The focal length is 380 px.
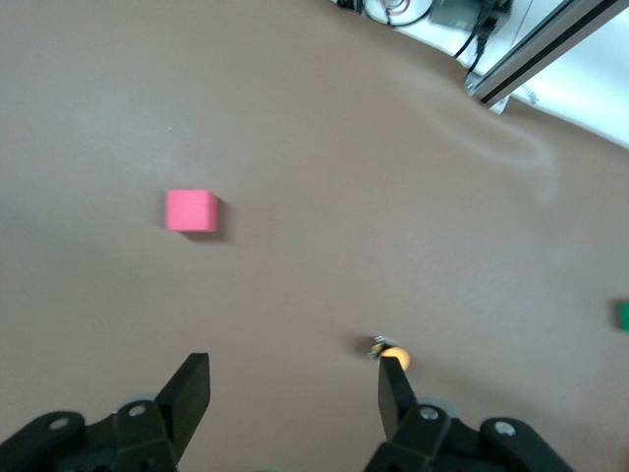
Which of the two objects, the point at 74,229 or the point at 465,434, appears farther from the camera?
the point at 74,229

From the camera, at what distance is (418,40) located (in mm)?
637

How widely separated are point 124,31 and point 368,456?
79.9cm

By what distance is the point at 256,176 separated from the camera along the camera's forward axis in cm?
62.0

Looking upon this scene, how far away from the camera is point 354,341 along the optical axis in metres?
0.622

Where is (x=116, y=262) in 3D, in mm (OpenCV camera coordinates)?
(-321, 35, 605)

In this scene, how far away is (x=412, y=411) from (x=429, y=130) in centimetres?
59.5

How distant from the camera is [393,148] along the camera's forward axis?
2.073 ft

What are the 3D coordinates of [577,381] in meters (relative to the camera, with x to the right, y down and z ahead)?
(0.440, 0.238, 0.639)

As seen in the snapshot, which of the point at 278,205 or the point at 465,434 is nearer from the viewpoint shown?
the point at 465,434

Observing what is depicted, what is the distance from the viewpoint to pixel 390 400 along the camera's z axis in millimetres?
128

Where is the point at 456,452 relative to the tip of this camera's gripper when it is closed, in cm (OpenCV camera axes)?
(4.8, -0.5, -6.2)

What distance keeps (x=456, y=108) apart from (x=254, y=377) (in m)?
0.556

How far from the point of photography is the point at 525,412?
0.633 meters

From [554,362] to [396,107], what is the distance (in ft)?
1.656

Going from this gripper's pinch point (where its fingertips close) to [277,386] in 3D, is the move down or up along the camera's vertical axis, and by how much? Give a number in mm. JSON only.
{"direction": "down", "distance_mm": 175}

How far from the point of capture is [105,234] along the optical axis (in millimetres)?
606

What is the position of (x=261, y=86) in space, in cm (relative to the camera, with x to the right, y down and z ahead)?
(-9.1, -25.3, 62.4)

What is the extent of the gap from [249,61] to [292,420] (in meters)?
0.590

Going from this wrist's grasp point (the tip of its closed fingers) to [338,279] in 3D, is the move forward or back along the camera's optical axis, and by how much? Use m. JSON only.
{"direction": "forward", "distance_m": 0.459}

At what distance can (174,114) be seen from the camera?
2.020ft

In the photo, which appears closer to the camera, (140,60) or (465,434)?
(465,434)

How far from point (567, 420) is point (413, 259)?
378mm

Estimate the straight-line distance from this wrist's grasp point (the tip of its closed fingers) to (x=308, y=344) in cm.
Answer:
46.6

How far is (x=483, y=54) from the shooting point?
62.0cm
